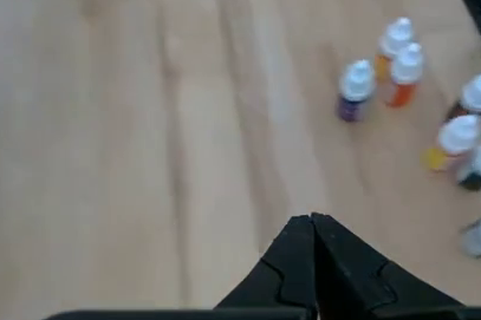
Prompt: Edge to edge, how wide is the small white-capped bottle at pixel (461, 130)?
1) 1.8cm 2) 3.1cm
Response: 1) 1.8cm

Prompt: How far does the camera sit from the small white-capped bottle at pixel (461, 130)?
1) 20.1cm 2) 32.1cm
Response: 1) 20.1cm

